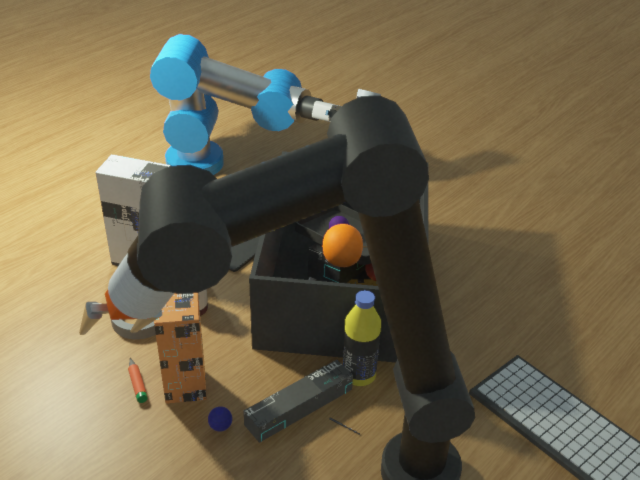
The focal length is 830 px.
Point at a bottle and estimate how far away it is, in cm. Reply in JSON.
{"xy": [362, 340], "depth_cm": 136.4}
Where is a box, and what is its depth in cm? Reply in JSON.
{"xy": [181, 349], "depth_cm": 131.8}
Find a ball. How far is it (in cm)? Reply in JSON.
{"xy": [220, 419], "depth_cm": 132.5}
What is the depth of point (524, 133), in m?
2.11
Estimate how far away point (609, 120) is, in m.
2.17
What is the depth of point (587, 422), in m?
1.36
